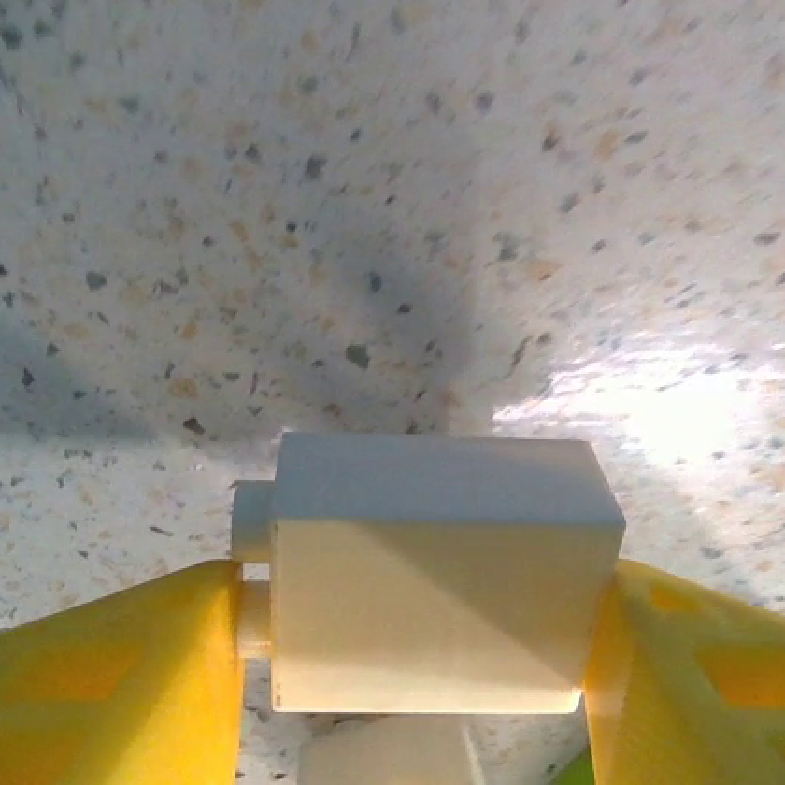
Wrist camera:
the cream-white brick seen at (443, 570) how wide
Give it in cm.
Just about 3.8 cm.

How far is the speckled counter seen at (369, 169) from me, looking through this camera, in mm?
Approximately 99 mm.

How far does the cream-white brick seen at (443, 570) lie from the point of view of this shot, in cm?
8.1 cm.

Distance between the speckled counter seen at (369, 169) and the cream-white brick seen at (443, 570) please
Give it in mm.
That's roughly 53 mm.

